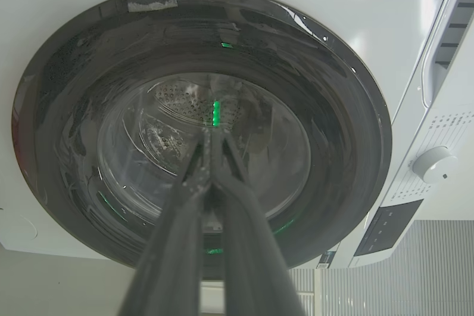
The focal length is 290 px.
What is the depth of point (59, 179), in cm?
41.1
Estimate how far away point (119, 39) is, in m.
0.297
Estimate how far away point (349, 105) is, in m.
0.329
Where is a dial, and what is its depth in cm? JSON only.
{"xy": [433, 163], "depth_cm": 43.9}
